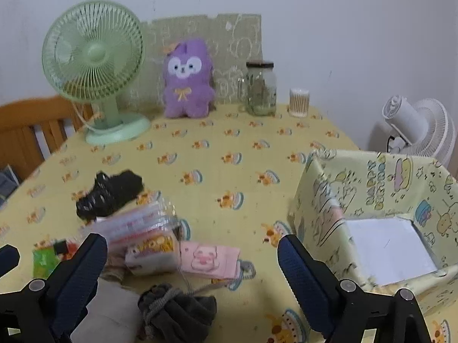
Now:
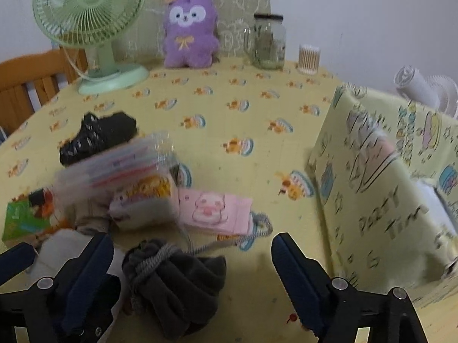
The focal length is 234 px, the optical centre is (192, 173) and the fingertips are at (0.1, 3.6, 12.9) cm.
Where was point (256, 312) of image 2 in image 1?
[240, 336]
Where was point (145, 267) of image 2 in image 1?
[156, 305]
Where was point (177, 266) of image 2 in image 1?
[179, 304]
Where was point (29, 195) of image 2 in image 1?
[53, 244]
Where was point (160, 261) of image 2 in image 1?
[167, 300]
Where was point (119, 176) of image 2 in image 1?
[132, 236]
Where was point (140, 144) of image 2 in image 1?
[147, 209]
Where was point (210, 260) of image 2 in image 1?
[204, 298]
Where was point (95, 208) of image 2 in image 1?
[113, 259]
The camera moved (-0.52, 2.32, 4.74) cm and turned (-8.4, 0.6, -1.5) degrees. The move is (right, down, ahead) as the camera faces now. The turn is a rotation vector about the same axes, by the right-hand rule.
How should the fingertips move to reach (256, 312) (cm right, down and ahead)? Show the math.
Same point in image 1: (240, 336)
Lens distortion: noticeable, but triangulation still works here
Without the rotation = (240, 336) rotated by (8.4, -0.6, 1.5) degrees = (230, 290)
Parallax in x = 230 - 256 = -26 px
Pixels from centre = 230 - 192 = 38 px
Depth = (focal length · move right - pixels from centre · move ahead) / parallax = (234 · (-0.52) - 38 · 4.74) / (-26) = (-121.68 - 180.12) / (-26) = -301.8 / (-26) = 11.6 cm
Right of the camera ≈ 3.8 cm
Down from the camera ≈ 8.1 cm
Offset = (right, down, depth) - fingertips = (3.8, 8.1, 11.6) - (0.1, 3.6, 12.9) = (3.7, 4.5, -1.3) cm
Between the fingers? no
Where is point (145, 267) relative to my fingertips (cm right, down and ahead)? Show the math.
Same point in image 1: (156, 305)
Lens distortion: too large to triangulate
Estimated depth ≈ 11.5 cm
Right of the camera ≈ -2.5 cm
Down from the camera ≈ 5.0 cm
Offset = (right, down, depth) - fingertips = (-2.5, 5.0, 11.5) - (0.1, 3.6, 12.9) = (-2.6, 1.4, -1.4) cm
Between the fingers? maybe
